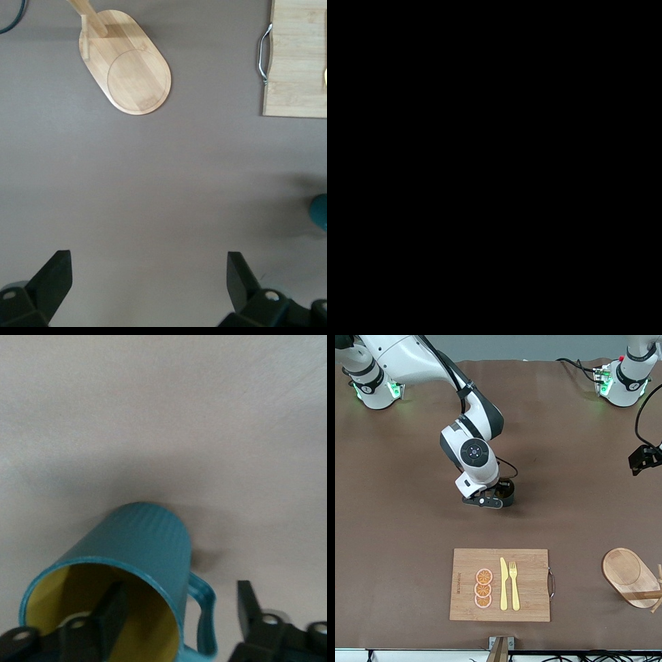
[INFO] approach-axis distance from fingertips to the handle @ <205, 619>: 1 in.
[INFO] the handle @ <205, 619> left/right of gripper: Right.
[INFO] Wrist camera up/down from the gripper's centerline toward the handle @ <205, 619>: Down.
